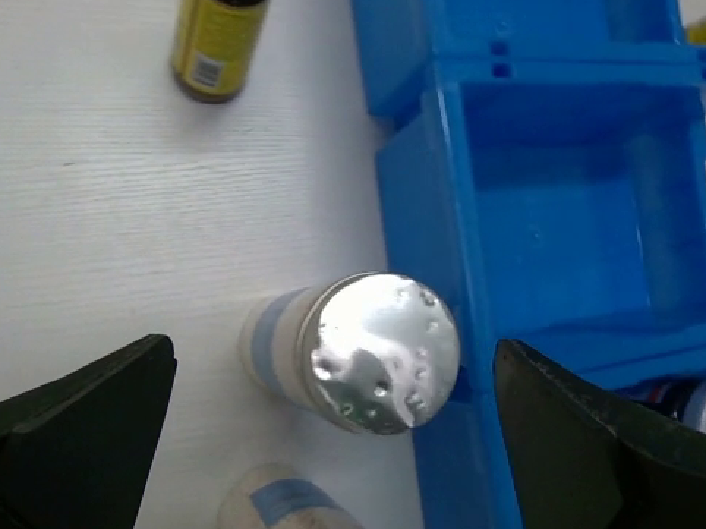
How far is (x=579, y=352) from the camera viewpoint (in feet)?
0.902

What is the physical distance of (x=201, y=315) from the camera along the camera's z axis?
32.4cm

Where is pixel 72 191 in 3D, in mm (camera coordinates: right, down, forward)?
(-151, -39, 309)

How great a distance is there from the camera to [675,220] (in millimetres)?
406

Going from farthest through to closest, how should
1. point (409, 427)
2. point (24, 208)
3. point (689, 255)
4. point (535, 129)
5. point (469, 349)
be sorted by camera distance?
point (689, 255) > point (535, 129) > point (24, 208) > point (469, 349) > point (409, 427)

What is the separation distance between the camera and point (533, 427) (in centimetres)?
11.4

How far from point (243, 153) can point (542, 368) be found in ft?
0.866

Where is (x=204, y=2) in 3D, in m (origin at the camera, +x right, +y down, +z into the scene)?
(-0.063, -0.112, 0.247)

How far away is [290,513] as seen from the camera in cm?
24.2

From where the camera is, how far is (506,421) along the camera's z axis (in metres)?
0.136

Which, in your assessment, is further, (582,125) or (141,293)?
(582,125)

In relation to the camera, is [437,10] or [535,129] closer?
[437,10]

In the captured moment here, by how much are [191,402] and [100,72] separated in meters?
0.190

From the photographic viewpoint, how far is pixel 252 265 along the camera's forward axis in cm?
33.7

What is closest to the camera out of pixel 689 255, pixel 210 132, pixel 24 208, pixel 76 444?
pixel 76 444

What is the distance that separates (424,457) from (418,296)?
0.173m

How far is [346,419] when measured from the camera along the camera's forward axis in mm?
191

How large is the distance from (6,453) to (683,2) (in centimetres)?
56.7

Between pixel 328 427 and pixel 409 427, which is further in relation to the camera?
pixel 328 427

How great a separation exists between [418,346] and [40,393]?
128mm

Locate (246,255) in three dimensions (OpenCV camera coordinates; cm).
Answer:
(-6.2, -0.5, 33.7)

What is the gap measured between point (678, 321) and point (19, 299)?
0.365 meters

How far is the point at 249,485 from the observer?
0.989 ft
